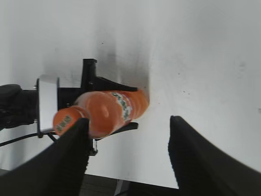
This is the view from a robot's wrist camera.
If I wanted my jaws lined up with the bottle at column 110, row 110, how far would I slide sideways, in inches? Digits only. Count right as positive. -0.8
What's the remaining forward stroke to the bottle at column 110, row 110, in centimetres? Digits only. 10.7
